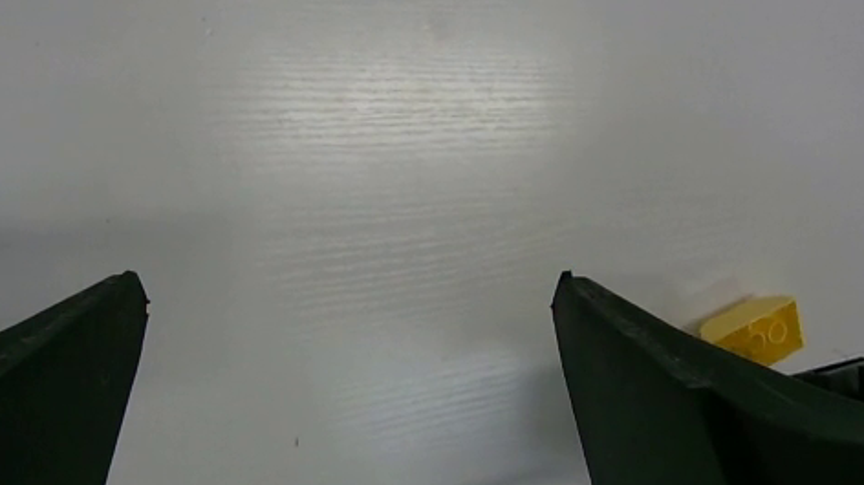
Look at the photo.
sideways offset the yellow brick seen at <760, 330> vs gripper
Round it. Right by 22 cm.
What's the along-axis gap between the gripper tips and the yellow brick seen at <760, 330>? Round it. Approximately 12 cm.
